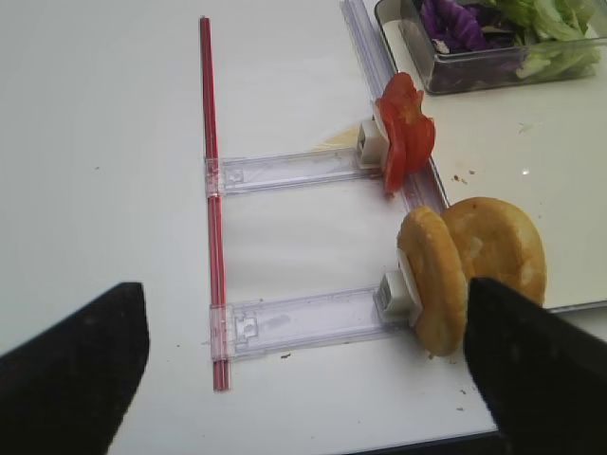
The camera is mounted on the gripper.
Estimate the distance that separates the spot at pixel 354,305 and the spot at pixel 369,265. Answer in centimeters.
around 3.5 centimeters
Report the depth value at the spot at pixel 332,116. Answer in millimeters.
around 445 millimeters
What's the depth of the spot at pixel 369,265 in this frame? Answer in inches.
around 14.1 inches
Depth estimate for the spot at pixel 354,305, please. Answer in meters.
around 0.342 meters
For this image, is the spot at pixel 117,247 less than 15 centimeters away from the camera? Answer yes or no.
no
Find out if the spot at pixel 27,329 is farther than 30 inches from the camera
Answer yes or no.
no
